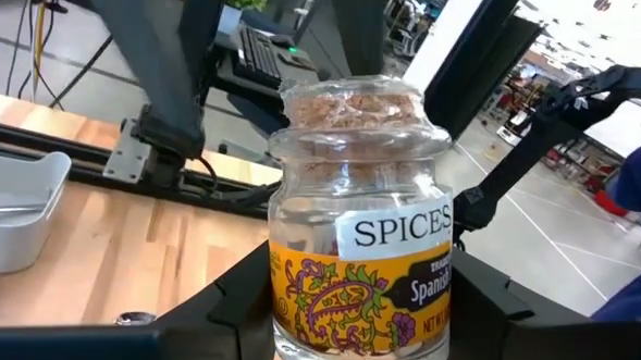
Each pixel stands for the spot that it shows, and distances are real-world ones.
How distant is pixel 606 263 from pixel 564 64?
230.3cm

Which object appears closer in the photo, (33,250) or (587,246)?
(33,250)

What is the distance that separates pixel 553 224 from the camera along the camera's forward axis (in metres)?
3.85

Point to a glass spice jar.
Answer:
[357,208]

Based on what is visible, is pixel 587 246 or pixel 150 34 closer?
pixel 150 34

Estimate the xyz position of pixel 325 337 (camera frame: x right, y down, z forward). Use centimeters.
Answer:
(0.1, 3.0, 6.6)

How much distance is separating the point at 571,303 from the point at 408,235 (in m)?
3.37

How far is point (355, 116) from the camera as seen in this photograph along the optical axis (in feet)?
0.22

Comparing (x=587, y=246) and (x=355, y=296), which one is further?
(x=587, y=246)

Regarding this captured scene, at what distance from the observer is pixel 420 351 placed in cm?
6.8

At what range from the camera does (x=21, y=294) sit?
0.37 metres

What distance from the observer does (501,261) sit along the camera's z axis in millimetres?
2712

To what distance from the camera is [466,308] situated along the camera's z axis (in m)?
0.07

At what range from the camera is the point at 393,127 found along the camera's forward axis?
65mm

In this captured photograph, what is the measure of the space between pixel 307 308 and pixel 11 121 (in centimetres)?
69.7

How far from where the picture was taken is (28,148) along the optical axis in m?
0.52

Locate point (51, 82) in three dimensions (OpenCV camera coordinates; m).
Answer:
(-1.615, -0.589, 2.091)

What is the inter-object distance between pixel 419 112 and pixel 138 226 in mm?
525
